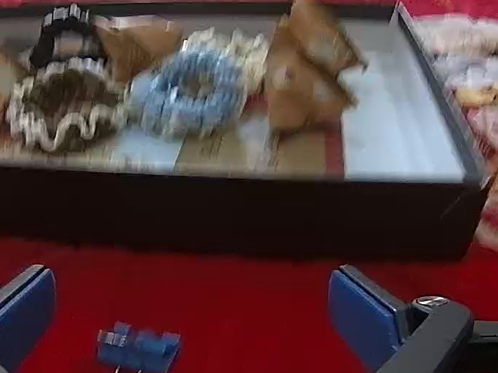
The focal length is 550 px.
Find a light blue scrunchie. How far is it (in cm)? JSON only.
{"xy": [162, 104], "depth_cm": 28.8}
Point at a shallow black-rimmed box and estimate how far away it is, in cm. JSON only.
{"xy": [407, 183], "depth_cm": 18.8}
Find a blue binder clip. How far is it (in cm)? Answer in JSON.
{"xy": [142, 352], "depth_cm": 17.7}
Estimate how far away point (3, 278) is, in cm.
21.6
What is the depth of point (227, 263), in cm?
21.7
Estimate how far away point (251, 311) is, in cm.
19.5
